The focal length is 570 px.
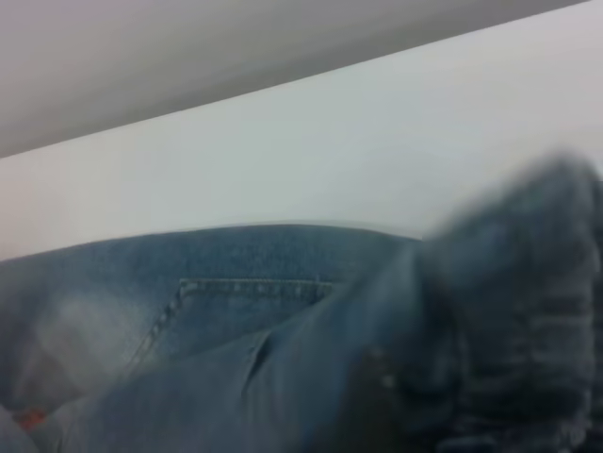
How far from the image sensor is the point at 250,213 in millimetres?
358

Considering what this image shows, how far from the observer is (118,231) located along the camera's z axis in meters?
0.428

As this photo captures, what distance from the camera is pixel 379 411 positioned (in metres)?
0.097

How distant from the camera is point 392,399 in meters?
0.101

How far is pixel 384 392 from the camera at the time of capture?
103 mm
